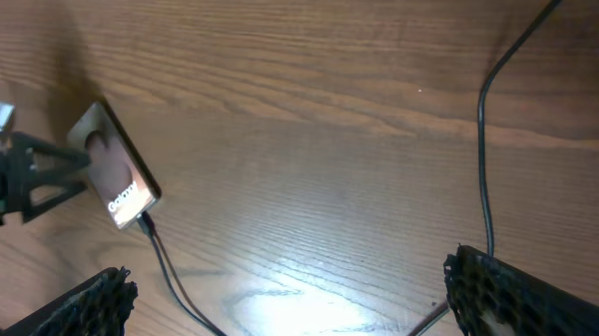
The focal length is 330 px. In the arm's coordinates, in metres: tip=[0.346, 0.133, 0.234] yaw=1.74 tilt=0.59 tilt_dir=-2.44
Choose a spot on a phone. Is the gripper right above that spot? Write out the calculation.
Phone: at (121, 177)
Going straight down, the gripper lands at: (355, 216)
Error right in the picture: about -0.290 m
Error up in the picture: about 0.040 m
Picture right, in the arm's axes = (cos(yaw), sin(yaw)) = (cos(1.74), sin(1.74)) = (-0.168, 0.986)
Picture up, in the arm's axes = (-sin(yaw), cos(yaw)) = (-0.986, -0.168)
Move = error right * picture right + error up * picture up = -0.290 * (-0.168, 0.986) + 0.040 * (-0.986, -0.168) = (0.009, -0.293) m
Goal = tip + move = (0.346, 0.133) + (0.009, -0.293) = (0.355, -0.160) m
Length of the move = sqrt(0.009^2 + (-0.293)^2) = 0.293 m
Lined up (within 0.02 m)? 0.293 >= 0.02, so no
